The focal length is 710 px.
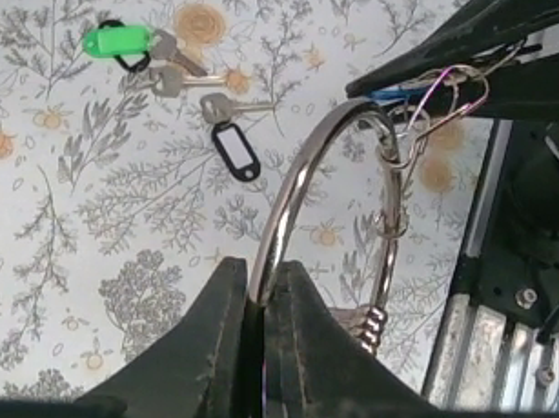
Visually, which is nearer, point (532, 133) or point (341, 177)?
point (341, 177)

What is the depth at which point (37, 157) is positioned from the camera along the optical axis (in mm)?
459

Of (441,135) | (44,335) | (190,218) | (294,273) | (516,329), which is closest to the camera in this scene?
(294,273)

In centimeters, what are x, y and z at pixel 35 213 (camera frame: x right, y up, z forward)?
(-15.4, -0.3, 44.4)

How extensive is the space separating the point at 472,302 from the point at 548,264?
0.067 metres

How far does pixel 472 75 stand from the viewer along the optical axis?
0.190m

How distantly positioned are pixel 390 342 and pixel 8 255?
0.250 meters

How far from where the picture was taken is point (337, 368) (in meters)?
0.089

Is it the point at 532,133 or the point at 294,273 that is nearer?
the point at 294,273

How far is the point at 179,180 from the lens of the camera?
47.9cm

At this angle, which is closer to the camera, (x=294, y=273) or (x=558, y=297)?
(x=294, y=273)

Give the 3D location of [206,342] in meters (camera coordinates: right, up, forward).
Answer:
(-0.010, -0.018, 0.096)

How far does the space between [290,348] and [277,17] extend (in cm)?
49.0

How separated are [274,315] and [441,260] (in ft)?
1.355

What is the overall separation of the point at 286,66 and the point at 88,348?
0.254 m

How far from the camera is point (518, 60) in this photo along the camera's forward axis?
191 millimetres

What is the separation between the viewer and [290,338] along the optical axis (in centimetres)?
9.8

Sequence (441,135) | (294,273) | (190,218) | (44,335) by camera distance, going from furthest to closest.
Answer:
(441,135) → (190,218) → (44,335) → (294,273)

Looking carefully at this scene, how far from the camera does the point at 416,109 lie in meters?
0.199

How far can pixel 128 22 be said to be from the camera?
517mm

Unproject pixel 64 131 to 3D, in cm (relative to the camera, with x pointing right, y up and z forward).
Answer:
(-14.4, 5.2, 47.1)

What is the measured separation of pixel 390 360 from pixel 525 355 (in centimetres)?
10.1

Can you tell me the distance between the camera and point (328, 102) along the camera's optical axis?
1.753ft
